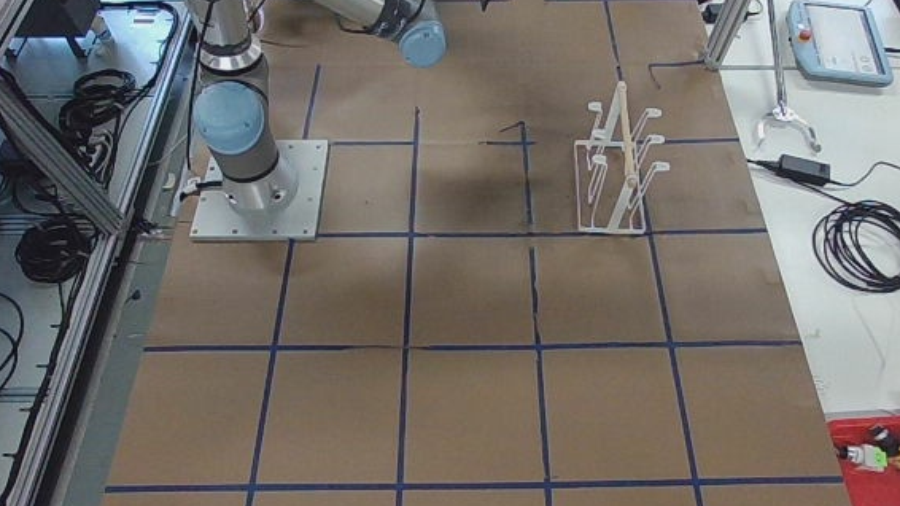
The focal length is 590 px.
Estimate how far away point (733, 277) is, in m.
1.123
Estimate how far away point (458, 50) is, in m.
1.442
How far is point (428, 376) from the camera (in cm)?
103.6
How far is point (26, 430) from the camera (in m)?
1.635
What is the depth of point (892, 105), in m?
1.444
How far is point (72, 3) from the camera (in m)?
2.208
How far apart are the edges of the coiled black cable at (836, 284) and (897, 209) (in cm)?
23.4
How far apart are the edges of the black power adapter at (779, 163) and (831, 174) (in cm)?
11.3
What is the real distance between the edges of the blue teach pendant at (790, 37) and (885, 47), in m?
0.239
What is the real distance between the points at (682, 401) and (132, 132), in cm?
212.0
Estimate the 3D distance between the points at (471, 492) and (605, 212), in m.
0.601
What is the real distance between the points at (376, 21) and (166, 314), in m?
0.659
